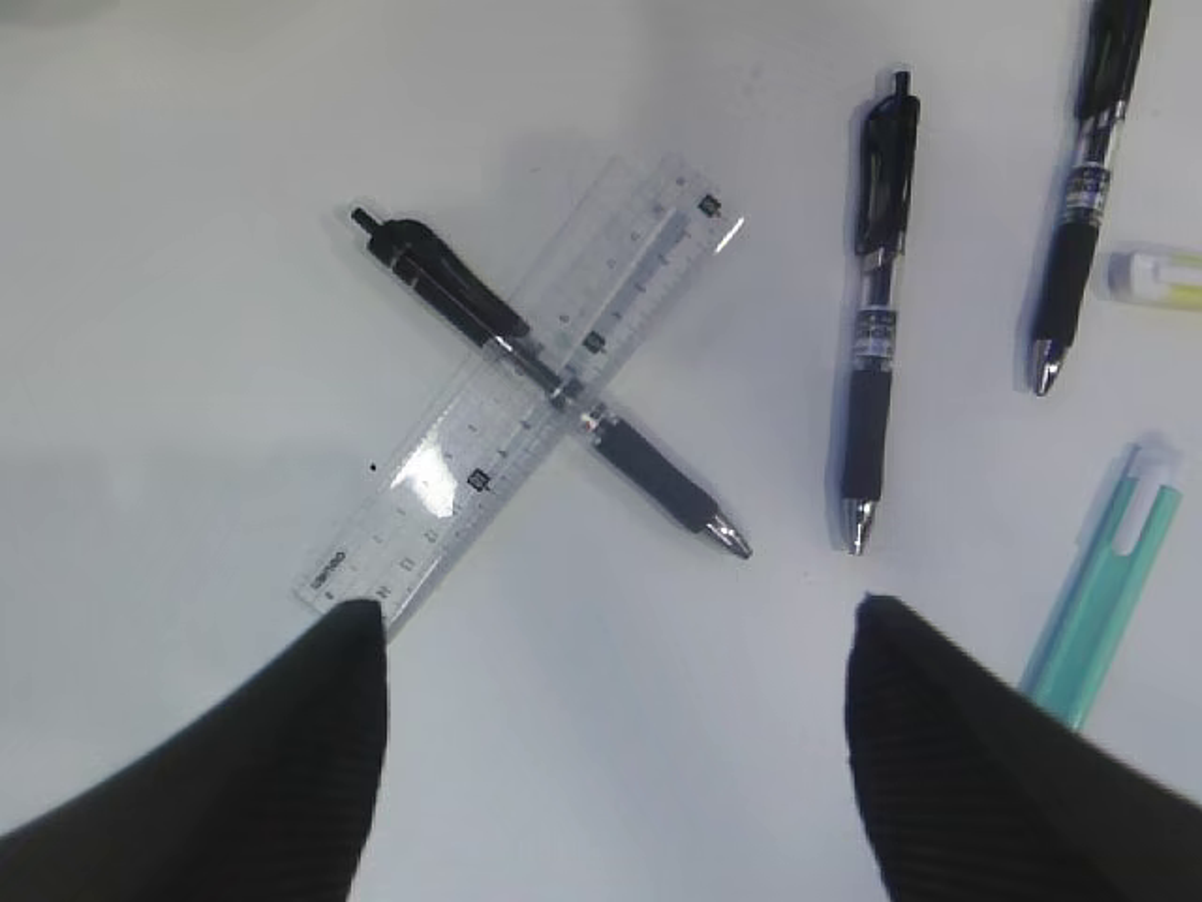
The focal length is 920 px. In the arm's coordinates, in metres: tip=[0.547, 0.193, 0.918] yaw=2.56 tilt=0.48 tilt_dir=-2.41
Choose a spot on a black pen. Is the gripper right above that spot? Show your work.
Black pen: at (564, 384)
Spot straight below the gripper: (546, 579)
Gap right in the image ≈ 0.004 m
Gap up in the image ≈ 0.055 m
Image right, in the arm's axes = (cos(yaw), sin(yaw)) = (cos(2.56), sin(2.56)) = (-0.836, 0.549)
Image up, in the arm's axes = (-sin(yaw), cos(yaw)) = (-0.549, -0.836)
Move = gap right * image right + gap up * image up = 0.004 * (-0.836, 0.549) + 0.055 * (-0.549, -0.836) = (-0.034, -0.044) m
New position = tip + move = (0.547, 0.193) + (-0.034, -0.044) = (0.513, 0.149) m
Distance to move = sqrt((-0.034)^2 + (-0.044)^2) = 0.056 m
Lined up (within 0.02 m)? 0.056 >= 0.02, so no
